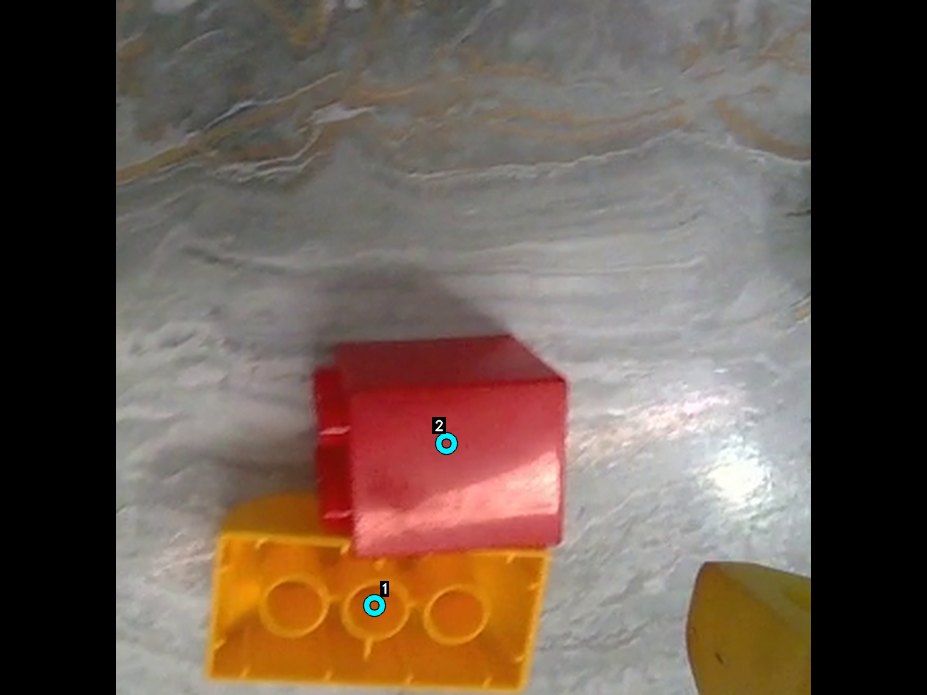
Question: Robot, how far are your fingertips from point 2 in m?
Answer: 0.05

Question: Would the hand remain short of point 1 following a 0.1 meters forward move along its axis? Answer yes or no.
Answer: no

